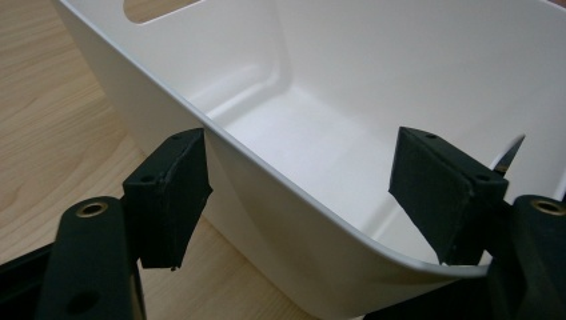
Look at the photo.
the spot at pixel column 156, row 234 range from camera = 74 millimeters
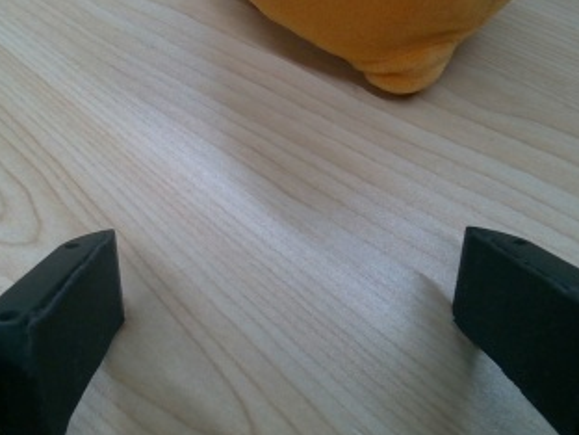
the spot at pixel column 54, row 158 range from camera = 118 millimeters
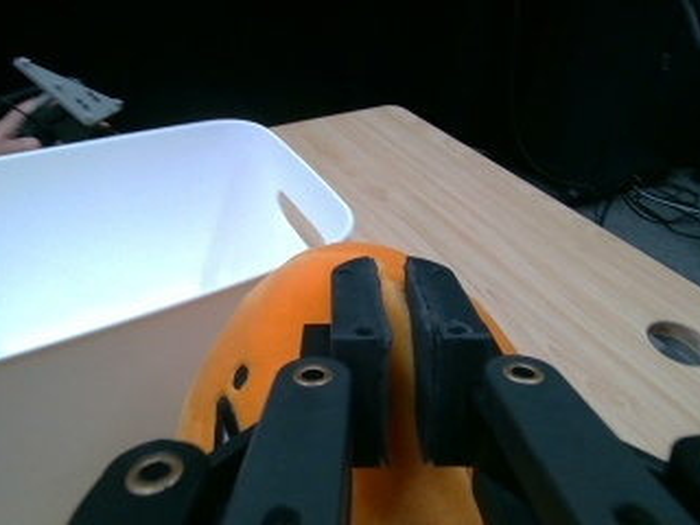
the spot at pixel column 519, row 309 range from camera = 415 millimeters
